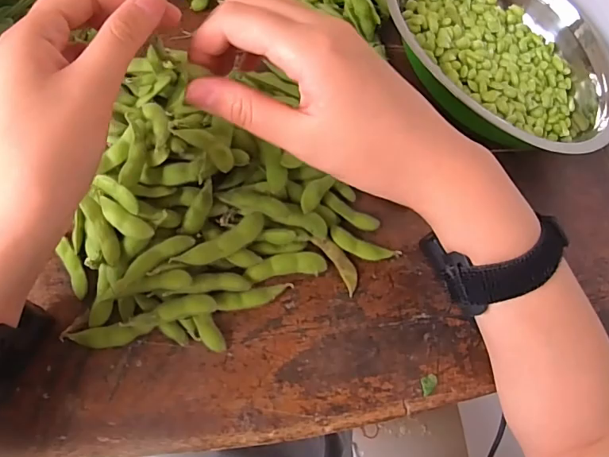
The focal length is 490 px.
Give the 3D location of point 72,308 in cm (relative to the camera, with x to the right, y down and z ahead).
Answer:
(-13.9, 4.9, 26.9)

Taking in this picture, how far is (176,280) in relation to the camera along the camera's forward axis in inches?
10.44

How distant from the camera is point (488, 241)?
0.229 metres

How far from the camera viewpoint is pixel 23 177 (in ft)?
0.534

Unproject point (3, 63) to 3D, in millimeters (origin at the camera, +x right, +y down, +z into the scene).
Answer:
(-118, -69, 162)

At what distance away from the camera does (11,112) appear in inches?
6.38

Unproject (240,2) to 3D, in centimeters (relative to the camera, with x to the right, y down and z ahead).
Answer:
(-2.5, -10.1, 20.0)

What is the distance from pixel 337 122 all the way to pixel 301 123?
17 millimetres

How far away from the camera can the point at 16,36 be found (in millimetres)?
163

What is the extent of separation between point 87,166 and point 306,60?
0.100m

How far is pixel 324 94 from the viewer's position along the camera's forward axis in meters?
0.199

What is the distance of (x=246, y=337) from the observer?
0.285 meters

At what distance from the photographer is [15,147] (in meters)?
0.162

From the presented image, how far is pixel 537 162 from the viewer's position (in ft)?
1.252

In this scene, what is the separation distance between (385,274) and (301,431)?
11.1 cm

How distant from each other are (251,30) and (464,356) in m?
0.236
